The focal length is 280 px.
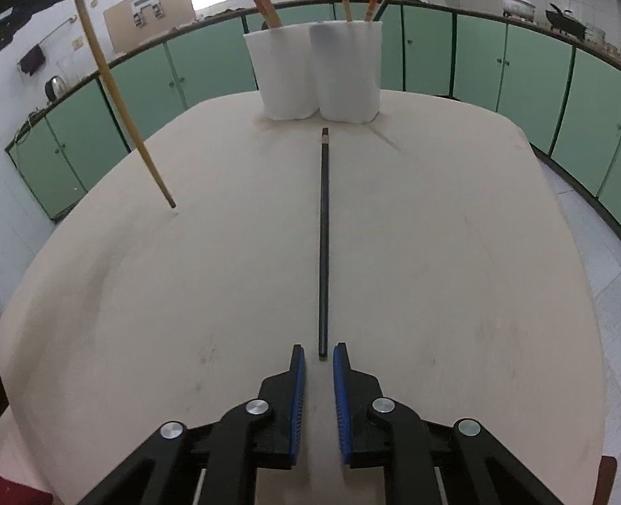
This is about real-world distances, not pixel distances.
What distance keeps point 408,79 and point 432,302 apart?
1.98 metres

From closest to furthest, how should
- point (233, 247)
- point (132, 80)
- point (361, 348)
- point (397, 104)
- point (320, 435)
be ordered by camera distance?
point (320, 435) → point (361, 348) → point (233, 247) → point (397, 104) → point (132, 80)

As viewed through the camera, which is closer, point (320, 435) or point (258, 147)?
point (320, 435)

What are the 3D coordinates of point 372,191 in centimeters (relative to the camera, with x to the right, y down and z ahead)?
(4.5, -4.6, 20.1)

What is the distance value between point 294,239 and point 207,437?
129 millimetres

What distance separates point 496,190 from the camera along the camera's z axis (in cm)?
18.9

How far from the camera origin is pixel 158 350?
13.4cm

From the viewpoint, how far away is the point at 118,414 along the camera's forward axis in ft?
0.36

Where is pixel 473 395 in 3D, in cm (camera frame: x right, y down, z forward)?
(7.2, 6.2, 9.7)

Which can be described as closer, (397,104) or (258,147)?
(258,147)

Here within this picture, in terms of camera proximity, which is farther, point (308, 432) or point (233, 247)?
point (233, 247)

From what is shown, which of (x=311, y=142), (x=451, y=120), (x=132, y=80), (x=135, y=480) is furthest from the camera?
(x=132, y=80)

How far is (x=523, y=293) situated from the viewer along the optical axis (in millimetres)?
125

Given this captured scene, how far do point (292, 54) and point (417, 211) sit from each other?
0.731 feet

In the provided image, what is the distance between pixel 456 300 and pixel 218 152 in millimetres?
275

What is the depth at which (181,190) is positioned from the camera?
0.808ft

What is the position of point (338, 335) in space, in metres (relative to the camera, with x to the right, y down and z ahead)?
(0.013, 0.039, 0.129)

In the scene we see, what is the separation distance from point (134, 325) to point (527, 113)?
1.85 meters

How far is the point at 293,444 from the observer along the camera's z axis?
6.4 centimetres

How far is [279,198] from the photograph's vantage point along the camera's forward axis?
208mm

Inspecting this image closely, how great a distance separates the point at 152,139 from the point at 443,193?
44.2cm

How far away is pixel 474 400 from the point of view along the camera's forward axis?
0.10 meters

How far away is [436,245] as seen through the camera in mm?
158
